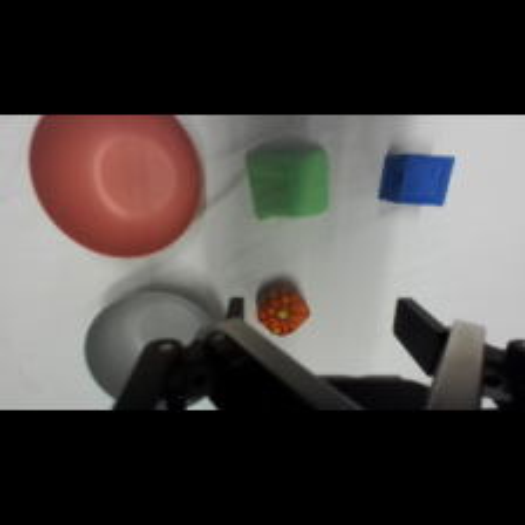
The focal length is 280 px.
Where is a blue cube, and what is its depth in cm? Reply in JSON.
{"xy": [406, 179], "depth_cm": 31.7}
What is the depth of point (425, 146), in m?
0.360
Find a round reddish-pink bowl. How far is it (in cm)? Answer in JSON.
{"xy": [116, 183], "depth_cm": 34.8}
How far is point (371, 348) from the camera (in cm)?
44.2
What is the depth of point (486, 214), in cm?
39.1
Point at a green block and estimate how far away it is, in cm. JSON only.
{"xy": [291, 181], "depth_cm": 32.3}
